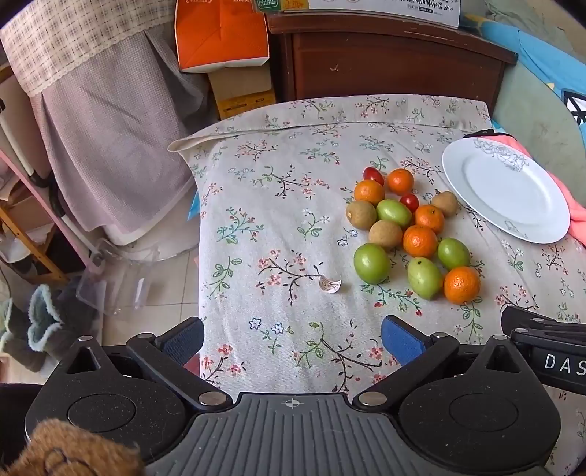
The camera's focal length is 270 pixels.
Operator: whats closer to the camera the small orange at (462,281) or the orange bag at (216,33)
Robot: The small orange
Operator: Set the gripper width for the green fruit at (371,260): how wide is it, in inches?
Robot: 1.1 in
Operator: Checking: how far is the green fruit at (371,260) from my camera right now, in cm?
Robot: 20.5 cm
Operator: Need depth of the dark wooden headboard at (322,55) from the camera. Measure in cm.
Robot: 34.4 cm
